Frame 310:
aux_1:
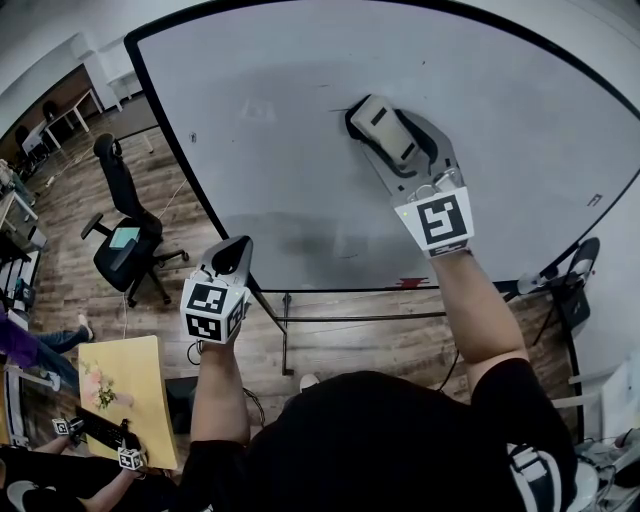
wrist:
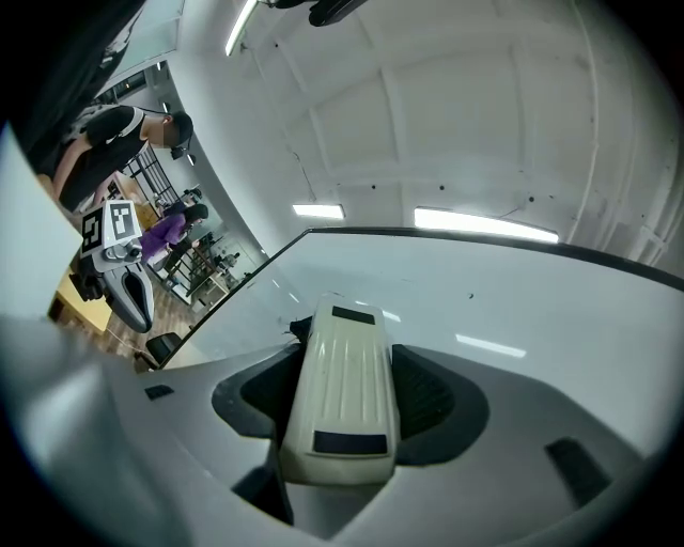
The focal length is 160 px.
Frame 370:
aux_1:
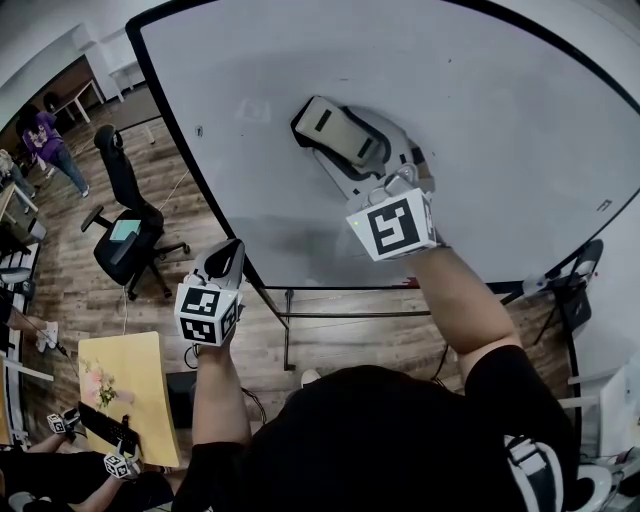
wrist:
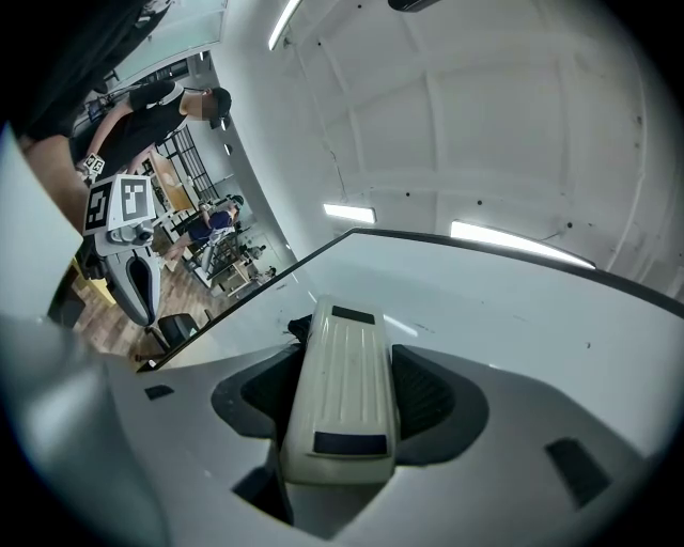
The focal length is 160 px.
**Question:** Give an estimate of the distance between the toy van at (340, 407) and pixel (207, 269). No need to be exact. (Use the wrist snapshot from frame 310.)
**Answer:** 5.1 meters.

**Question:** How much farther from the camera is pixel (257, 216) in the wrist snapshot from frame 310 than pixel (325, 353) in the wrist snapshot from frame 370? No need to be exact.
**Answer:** 3.8 meters.

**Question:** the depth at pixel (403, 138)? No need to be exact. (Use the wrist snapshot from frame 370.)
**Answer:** 1.9 meters.

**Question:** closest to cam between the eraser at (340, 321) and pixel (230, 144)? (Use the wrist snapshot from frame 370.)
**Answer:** The eraser at (340, 321).

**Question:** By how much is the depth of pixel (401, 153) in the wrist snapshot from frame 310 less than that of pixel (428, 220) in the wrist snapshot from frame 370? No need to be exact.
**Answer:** 0.5 meters.

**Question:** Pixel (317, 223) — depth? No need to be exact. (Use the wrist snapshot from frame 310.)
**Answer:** 4.2 meters.

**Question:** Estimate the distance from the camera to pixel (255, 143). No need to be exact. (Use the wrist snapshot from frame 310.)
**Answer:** 2.8 meters.

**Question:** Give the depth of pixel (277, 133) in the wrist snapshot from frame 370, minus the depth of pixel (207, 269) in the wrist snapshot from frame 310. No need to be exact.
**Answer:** -0.8 meters.

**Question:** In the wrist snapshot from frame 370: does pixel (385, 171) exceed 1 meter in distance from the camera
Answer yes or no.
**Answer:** Yes.

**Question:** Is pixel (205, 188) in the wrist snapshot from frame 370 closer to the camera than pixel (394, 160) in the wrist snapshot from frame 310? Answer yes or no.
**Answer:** No.

